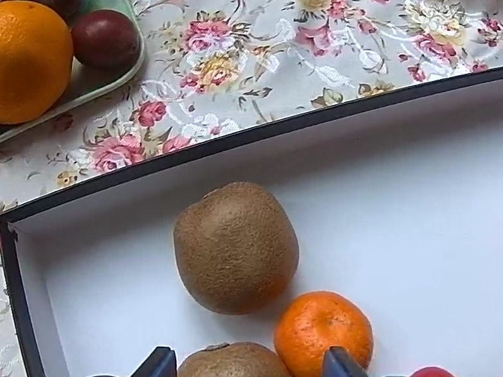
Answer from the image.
Q1. Width across the kiwi at pixel (234, 239), please. I need it in cm.
A1. Around 5.1 cm, I'd say.

Q2. How far does the tray at pixel (410, 195) lie from the point of view of this shot? I need it in cm.
A2. Depth: 24.2 cm.

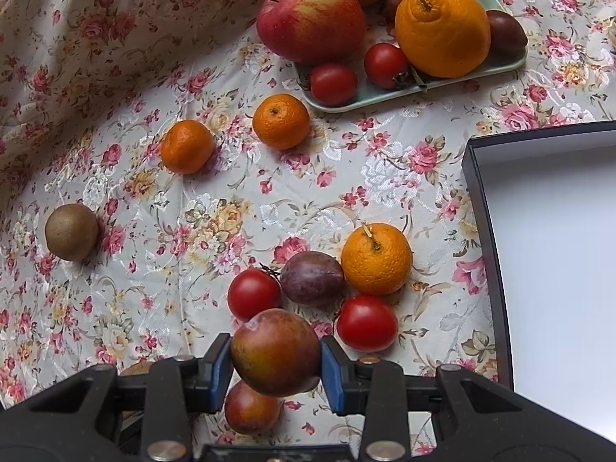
Q3. Width across the orange at pixel (375, 255), please. I need it in cm.
A3. Around 4.1 cm, I'd say.

Q4. How far does the black-rimmed white box lie from the point of view of this shot? I need it in cm.
A4. Depth: 19.1 cm.

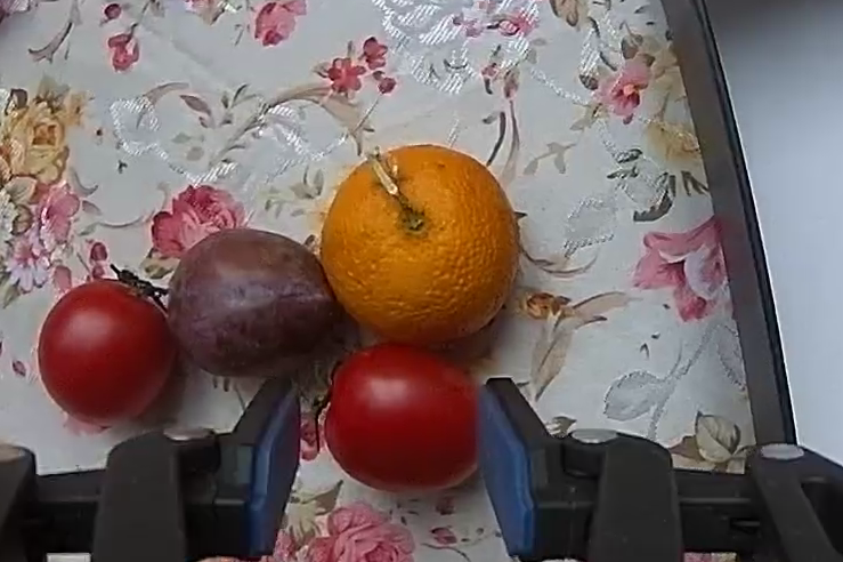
Q5. Width across the mandarin at pixel (421, 232), please. I need it in cm.
A5. Around 4.1 cm, I'd say.

Q6. How far does the mandarin at pixel (421, 232) lie from the point of view of this shot? I need it in cm.
A6. Depth: 16.9 cm.

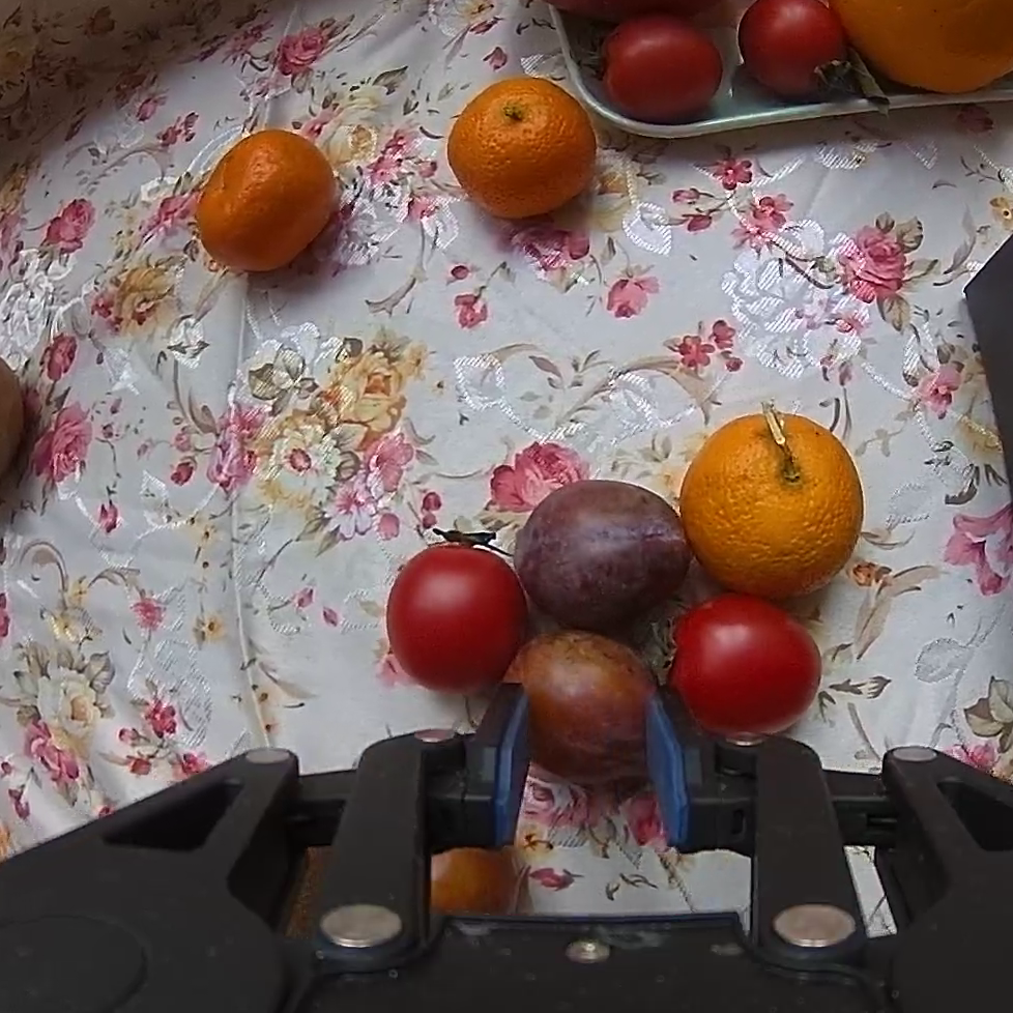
Q7. How far does the orange at pixel (770, 493) lie from the point of view of this shot? I need it in cm.
A7. Depth: 16.3 cm.

